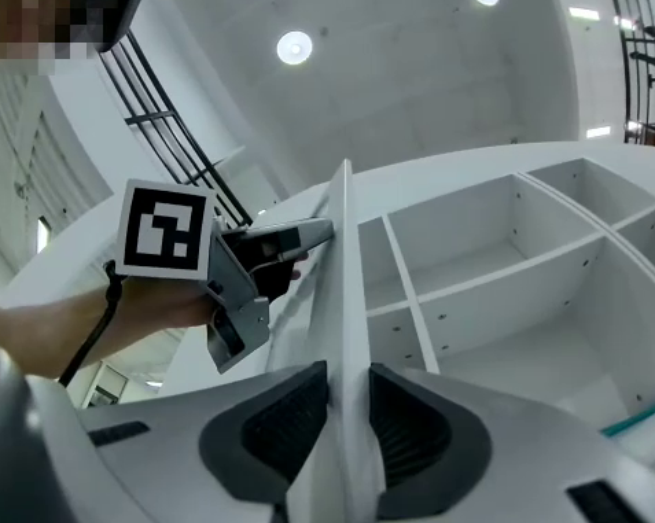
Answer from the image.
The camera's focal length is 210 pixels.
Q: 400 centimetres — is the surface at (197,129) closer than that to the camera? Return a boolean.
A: true
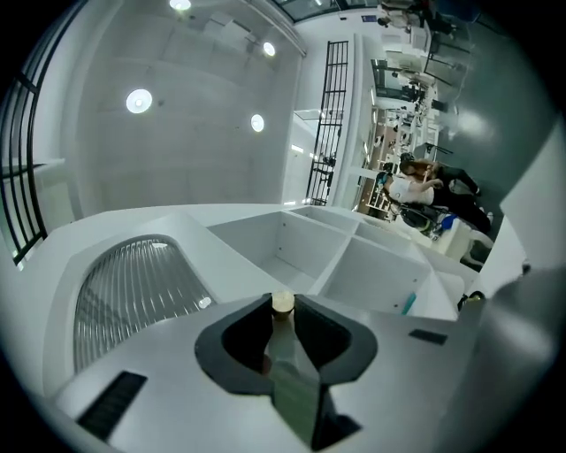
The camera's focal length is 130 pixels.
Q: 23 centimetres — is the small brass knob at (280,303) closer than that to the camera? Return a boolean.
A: true
